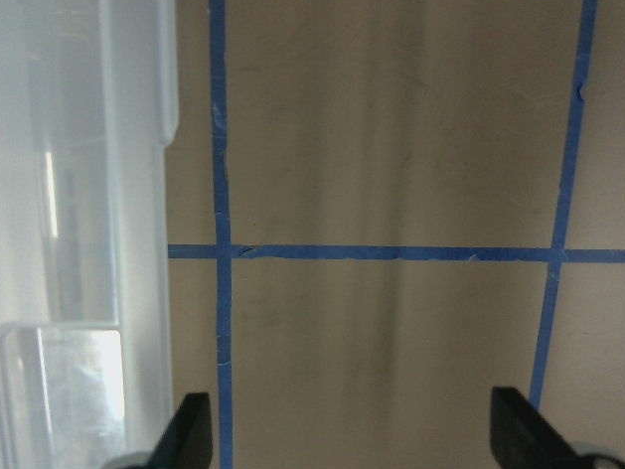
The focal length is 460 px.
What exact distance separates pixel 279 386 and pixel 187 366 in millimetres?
69

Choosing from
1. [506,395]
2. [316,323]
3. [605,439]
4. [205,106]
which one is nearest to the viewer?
[506,395]

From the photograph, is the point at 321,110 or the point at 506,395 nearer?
the point at 506,395

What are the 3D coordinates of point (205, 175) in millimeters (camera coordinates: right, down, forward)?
(-71, -39, 305)

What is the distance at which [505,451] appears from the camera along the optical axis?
13.4 centimetres

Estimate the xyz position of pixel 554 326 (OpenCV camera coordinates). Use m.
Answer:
(0.183, 0.069, 0.345)

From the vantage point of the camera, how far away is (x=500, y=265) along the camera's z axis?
0.332 metres

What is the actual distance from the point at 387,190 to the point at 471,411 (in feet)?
0.621

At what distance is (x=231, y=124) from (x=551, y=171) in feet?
0.730

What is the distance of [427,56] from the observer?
0.971ft

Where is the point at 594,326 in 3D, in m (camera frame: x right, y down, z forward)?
(0.215, 0.070, 0.347)

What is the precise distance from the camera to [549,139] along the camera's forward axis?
31.3cm

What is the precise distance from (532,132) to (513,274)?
0.333 feet

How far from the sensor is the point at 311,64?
293mm

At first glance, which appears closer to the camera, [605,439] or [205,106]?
[205,106]

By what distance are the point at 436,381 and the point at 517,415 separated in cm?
23.5

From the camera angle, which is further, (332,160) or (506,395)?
(332,160)

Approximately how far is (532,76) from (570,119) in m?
0.041

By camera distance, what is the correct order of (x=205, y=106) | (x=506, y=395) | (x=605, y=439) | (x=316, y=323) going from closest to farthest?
1. (x=506, y=395)
2. (x=205, y=106)
3. (x=316, y=323)
4. (x=605, y=439)

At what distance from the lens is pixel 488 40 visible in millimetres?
296

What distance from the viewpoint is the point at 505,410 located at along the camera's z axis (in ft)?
0.440

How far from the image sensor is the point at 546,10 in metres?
0.293

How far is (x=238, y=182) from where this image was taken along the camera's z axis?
1.008 feet
